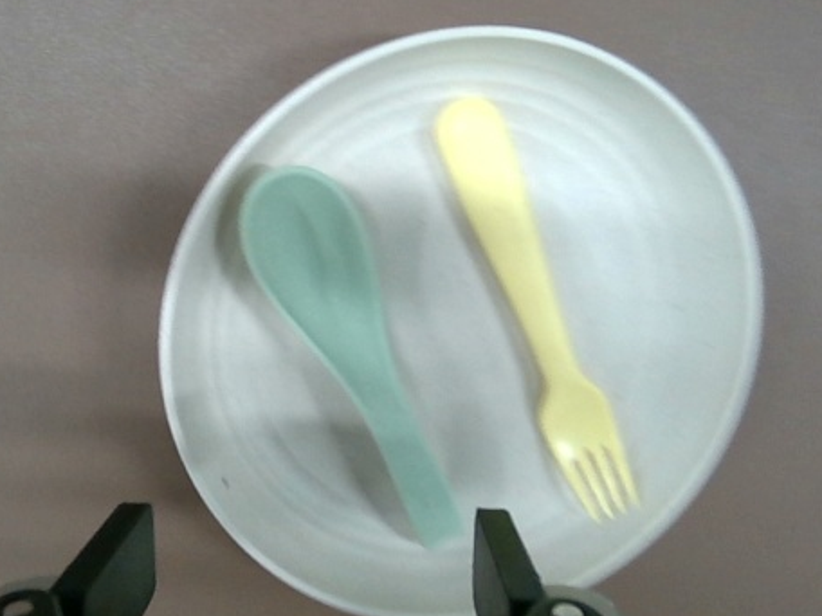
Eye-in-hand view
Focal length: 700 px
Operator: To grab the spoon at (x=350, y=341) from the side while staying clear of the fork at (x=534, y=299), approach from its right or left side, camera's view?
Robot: left
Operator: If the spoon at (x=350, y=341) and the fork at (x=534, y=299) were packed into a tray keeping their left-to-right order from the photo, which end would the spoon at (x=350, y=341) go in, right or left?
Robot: left
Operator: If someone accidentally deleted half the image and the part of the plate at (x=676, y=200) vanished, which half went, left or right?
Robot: right
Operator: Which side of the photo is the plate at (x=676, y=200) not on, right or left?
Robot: left
